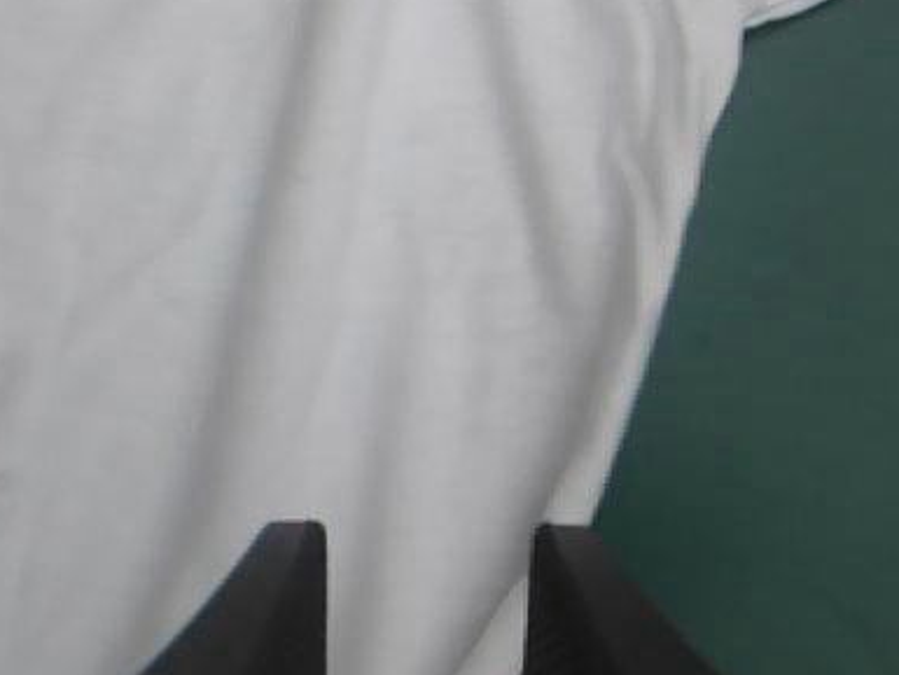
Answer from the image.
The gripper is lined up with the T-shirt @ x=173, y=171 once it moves 5.4 centimetres to the left and 1.1 centimetres up.
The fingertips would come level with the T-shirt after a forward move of 14.4 centimetres.
